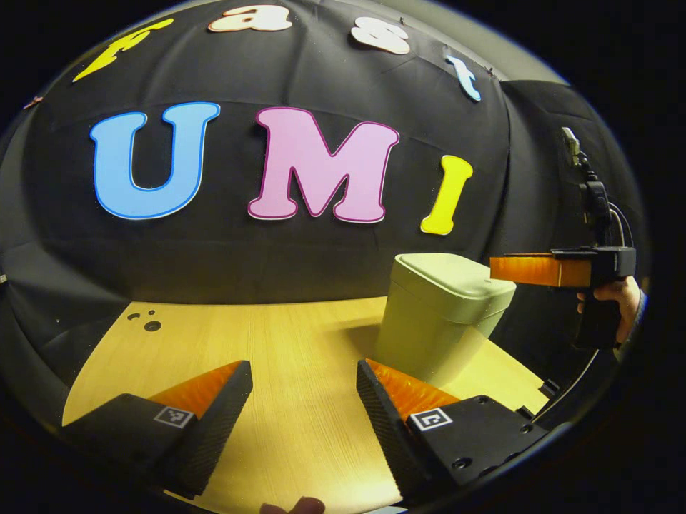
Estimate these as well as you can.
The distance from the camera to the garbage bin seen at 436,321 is 317 mm.
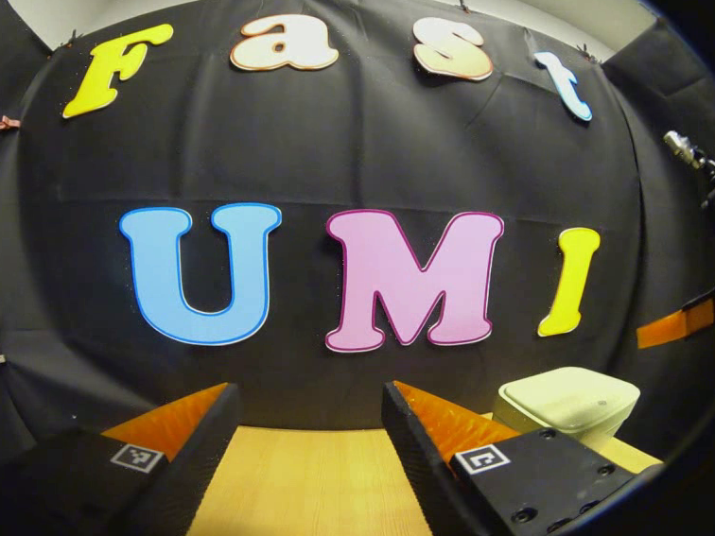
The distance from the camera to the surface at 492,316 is 577 mm.
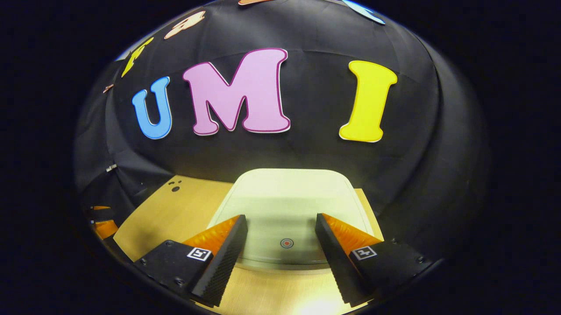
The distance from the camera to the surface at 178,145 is 516 mm.
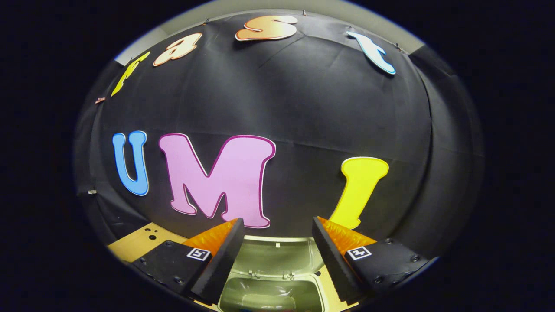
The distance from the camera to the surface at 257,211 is 362 mm.
